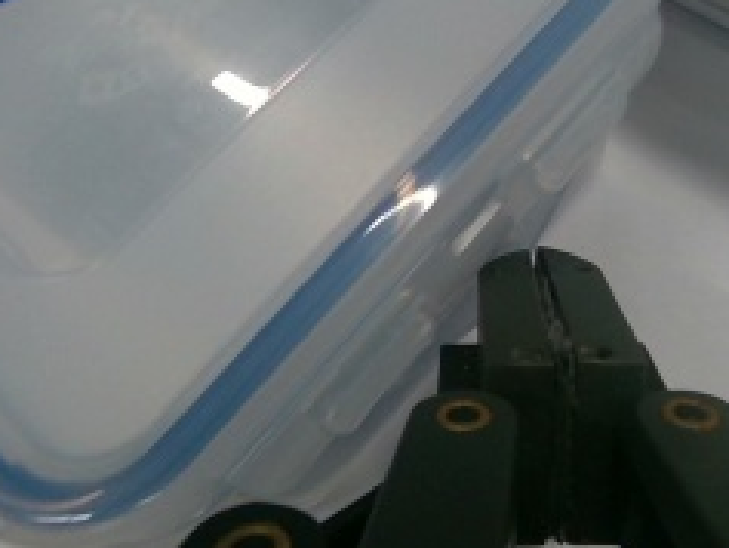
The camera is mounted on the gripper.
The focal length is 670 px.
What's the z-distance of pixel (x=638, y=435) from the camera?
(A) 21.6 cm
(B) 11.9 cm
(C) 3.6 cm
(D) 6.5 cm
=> D
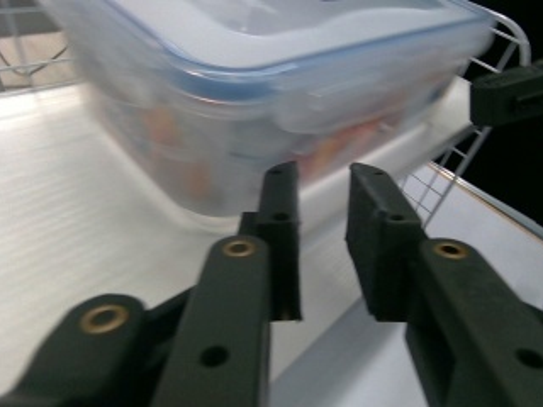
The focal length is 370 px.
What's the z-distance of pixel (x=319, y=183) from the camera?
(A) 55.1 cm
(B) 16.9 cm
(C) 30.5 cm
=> B
